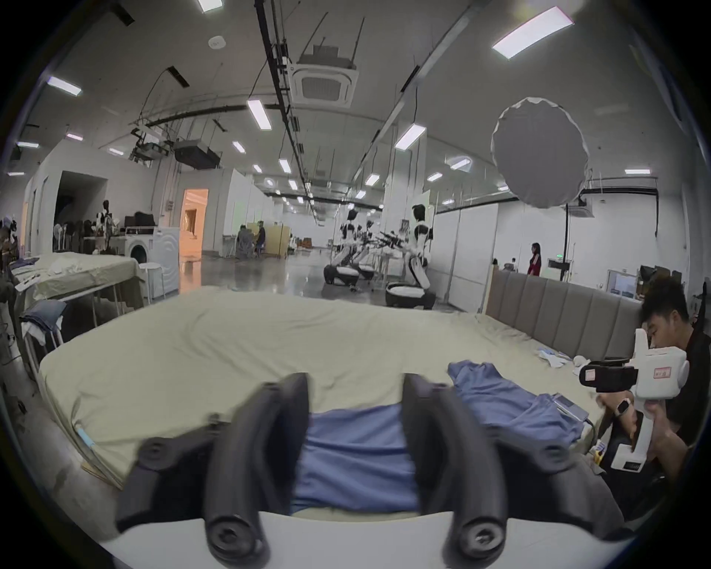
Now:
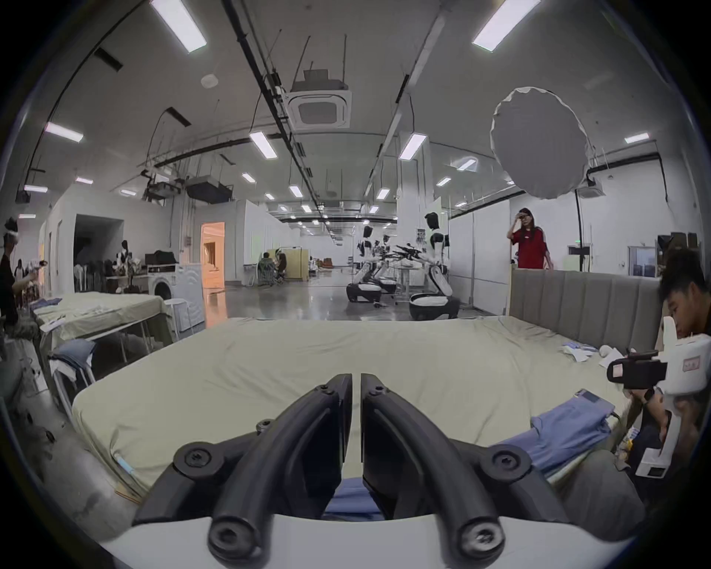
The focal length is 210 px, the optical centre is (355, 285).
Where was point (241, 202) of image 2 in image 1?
[228, 170]
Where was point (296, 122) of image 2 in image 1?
[296, 95]
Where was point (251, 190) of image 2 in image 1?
[240, 160]
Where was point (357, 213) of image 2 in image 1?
[343, 196]
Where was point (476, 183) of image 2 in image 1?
[466, 184]
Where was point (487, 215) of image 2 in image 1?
[474, 215]
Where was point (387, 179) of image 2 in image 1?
[378, 166]
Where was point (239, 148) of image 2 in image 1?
[234, 115]
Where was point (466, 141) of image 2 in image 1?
[464, 141]
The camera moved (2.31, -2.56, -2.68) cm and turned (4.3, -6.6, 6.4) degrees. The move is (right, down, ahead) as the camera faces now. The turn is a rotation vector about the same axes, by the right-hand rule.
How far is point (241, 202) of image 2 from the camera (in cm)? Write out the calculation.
Same point in image 1: (228, 170)
Lens distortion: too large to triangulate
Estimated depth ≈ 645.8 cm
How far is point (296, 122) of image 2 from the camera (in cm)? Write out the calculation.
Same point in image 1: (296, 95)
Lens distortion: too large to triangulate
Estimated depth ≈ 281.0 cm
